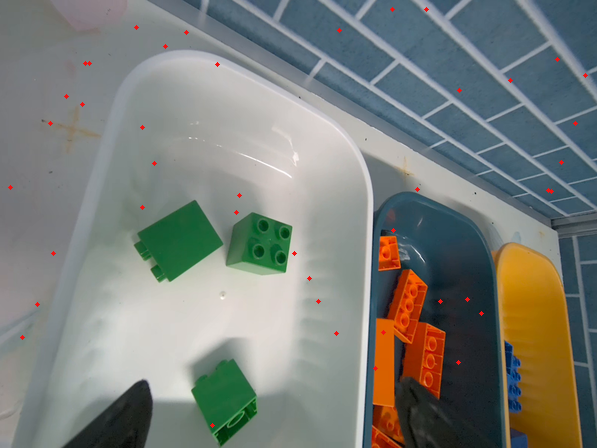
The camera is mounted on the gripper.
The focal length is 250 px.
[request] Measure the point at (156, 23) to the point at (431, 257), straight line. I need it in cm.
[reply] 33.3 centimeters.
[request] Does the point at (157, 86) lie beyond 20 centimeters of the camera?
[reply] No.
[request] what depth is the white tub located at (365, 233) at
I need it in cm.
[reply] 18.1 centimeters.
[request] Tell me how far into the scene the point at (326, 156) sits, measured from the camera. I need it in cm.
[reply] 20.0 centimeters.
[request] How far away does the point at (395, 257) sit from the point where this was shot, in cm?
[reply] 26.8 centimeters.
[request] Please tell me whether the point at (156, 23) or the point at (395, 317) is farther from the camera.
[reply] The point at (395, 317).
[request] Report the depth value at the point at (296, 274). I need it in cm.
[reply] 21.5 centimeters.
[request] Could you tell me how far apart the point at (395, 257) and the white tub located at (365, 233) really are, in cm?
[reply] 10.5 centimeters.
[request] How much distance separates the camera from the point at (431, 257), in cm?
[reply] 29.7 centimeters.
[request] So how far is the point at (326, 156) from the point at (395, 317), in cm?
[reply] 16.0 centimeters.
